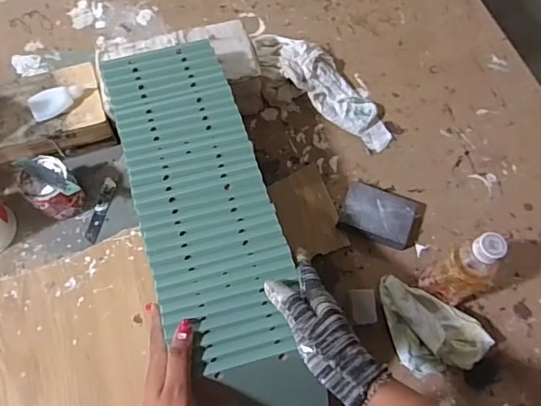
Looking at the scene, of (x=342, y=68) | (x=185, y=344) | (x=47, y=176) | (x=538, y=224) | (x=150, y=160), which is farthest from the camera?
(x=342, y=68)

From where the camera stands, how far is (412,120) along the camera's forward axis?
793 millimetres

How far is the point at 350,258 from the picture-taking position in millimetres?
691

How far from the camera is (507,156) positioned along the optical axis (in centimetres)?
77.1

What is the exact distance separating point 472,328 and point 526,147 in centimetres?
32.4

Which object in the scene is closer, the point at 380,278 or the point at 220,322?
the point at 220,322

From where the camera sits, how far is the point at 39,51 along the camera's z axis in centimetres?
83.0

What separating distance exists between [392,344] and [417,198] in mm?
223

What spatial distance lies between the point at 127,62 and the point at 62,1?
1.113 feet

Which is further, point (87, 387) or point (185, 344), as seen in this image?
point (87, 387)

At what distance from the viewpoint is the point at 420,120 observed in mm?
793

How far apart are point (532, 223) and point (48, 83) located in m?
0.743

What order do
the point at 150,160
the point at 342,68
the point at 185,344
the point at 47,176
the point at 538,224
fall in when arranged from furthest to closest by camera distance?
the point at 342,68
the point at 538,224
the point at 47,176
the point at 150,160
the point at 185,344

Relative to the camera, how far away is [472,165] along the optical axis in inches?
29.89

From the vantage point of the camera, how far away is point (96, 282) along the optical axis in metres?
0.668

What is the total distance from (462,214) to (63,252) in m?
0.581

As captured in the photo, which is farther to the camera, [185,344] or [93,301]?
[93,301]

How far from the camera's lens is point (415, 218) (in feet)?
2.333

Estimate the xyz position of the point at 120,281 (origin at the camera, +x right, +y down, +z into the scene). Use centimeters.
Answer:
(-20.6, 10.7, 67.1)

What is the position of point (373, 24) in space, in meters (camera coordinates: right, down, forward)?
(0.183, -0.317, 0.870)

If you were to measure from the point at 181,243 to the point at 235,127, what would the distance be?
0.524 ft

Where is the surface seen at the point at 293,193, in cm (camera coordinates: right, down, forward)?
(3.4, -1.4, 73.3)

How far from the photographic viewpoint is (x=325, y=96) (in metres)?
0.780
